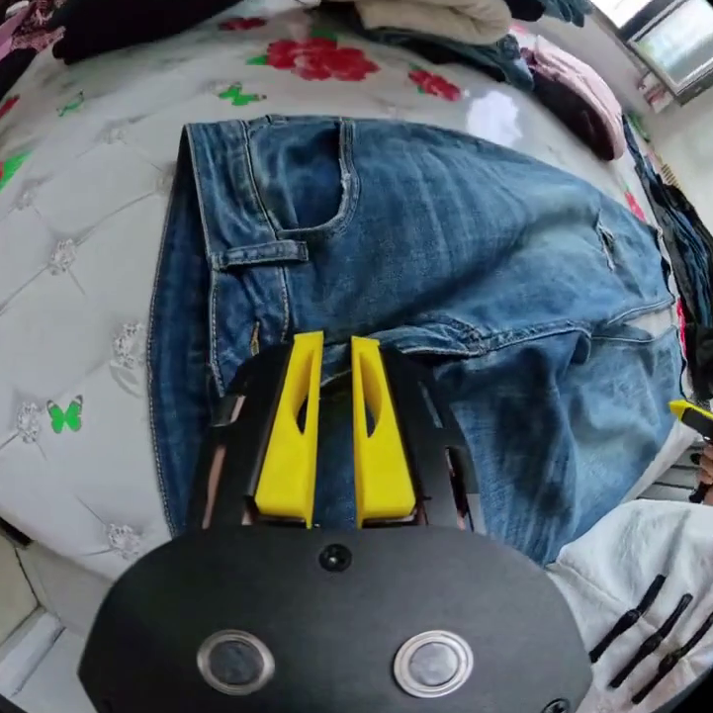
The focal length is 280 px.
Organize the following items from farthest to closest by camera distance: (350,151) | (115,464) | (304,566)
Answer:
(350,151)
(115,464)
(304,566)

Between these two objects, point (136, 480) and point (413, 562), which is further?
point (136, 480)

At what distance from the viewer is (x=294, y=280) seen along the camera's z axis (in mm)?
159

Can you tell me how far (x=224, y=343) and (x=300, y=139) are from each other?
158mm

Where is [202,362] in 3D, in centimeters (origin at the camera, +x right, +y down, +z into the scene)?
(-9.4, 0.4, 15.4)

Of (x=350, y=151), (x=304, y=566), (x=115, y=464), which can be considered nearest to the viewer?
(x=304, y=566)

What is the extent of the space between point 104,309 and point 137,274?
0.035 m

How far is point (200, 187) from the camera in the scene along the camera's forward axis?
0.467 ft

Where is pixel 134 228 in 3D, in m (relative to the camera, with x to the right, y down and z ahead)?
(-0.164, -0.093, 0.151)

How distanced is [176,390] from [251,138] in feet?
0.592

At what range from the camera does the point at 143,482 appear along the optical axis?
13.5cm

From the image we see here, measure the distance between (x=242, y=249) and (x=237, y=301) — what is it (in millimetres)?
32

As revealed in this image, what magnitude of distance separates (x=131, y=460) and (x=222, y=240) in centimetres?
15.3

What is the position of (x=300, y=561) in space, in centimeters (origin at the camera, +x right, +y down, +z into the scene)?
(-1.1, 4.2, 4.7)

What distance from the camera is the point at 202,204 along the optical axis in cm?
14.4

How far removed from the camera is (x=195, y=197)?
0.158 meters

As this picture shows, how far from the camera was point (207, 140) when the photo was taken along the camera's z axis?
14.2 cm

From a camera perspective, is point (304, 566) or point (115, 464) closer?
point (304, 566)

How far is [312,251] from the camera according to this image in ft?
0.527

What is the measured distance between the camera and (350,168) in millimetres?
168

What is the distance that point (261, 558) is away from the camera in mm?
46

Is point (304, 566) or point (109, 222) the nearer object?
point (304, 566)

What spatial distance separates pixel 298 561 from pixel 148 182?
260 mm
